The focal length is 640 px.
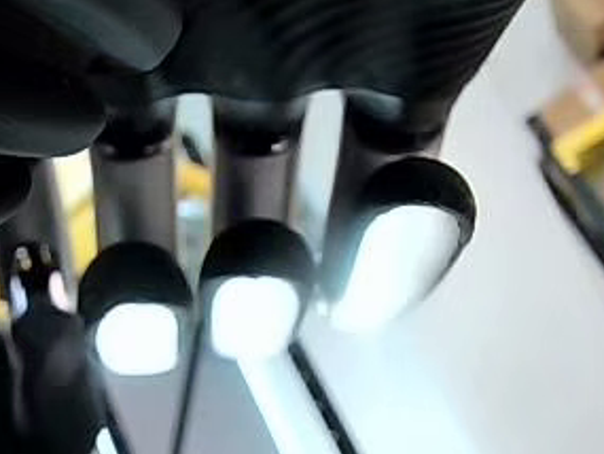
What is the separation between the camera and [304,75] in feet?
0.306

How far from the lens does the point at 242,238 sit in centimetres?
11.4

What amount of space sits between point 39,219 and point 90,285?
0.046ft

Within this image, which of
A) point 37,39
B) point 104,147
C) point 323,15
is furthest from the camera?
point 104,147

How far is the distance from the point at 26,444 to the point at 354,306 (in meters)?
0.063

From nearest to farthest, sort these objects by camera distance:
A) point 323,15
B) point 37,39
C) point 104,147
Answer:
1. point 37,39
2. point 323,15
3. point 104,147

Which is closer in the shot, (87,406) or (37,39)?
(37,39)

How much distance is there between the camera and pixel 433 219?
0.360 ft

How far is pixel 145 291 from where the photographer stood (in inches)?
4.15

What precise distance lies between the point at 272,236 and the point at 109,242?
0.094 ft

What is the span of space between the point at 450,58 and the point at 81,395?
7.3cm

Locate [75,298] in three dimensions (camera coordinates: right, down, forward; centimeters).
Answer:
(-3.9, 1.2, 10.8)

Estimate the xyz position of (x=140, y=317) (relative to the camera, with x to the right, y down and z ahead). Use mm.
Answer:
(-26, 15, 105)

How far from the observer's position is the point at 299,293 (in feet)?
0.376

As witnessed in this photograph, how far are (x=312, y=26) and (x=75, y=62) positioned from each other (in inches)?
1.19

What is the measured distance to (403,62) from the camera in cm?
9.3

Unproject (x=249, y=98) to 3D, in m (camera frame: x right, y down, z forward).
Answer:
(-0.007, -0.017, 0.096)

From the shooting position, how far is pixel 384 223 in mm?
110

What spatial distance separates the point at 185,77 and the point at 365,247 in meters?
0.043

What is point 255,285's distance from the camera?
4.42 inches

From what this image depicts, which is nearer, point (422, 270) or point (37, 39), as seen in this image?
point (37, 39)

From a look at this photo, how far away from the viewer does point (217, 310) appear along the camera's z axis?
11.4cm
